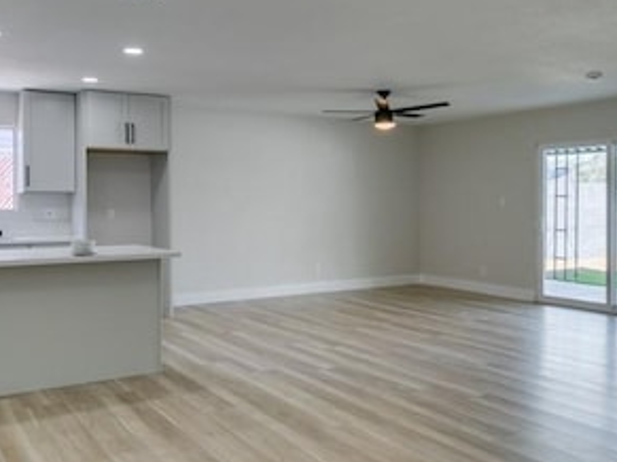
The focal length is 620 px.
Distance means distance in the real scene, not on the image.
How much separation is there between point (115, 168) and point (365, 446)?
4818 millimetres

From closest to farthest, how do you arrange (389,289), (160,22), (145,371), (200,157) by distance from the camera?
(160,22) → (145,371) → (200,157) → (389,289)

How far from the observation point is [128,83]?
6014 millimetres

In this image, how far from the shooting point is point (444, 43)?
4641 millimetres

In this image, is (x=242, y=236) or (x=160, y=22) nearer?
(x=160, y=22)

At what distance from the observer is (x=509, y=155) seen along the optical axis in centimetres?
887

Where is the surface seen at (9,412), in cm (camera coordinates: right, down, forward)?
(-190, 114, 384)

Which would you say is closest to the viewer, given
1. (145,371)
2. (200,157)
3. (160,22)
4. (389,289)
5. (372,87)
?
(160,22)

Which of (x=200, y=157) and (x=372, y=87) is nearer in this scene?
(x=372, y=87)

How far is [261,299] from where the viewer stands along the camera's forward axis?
8252mm

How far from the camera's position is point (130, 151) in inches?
274

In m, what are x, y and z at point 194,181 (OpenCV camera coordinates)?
(-1.47, -0.64, 7.75)

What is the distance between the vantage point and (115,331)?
4651mm

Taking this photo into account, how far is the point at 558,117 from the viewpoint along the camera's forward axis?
8.29 metres

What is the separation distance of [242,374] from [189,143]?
12.2ft

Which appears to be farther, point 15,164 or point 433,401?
point 15,164

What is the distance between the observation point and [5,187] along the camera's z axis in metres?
6.50

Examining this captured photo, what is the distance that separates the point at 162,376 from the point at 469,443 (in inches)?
89.4

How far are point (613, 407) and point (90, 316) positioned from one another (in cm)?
361

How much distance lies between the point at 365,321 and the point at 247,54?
11.3 feet

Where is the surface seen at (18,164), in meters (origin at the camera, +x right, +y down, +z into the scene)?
(-3.19, -0.73, 6.47)

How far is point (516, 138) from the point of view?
28.8 feet

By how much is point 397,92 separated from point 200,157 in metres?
2.60
